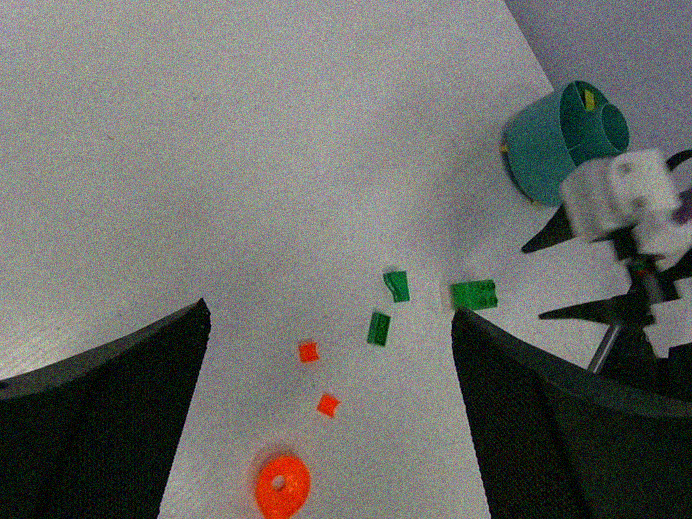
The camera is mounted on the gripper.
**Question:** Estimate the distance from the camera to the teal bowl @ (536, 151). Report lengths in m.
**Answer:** 0.517 m

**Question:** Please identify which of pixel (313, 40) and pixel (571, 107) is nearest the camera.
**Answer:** Pixel (313, 40)

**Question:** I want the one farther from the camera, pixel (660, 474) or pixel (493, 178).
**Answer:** Pixel (493, 178)

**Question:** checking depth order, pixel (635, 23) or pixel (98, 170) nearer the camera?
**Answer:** Pixel (98, 170)

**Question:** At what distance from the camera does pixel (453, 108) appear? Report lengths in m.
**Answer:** 0.542 m

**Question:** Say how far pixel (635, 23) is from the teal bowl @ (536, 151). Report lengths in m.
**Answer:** 0.267 m

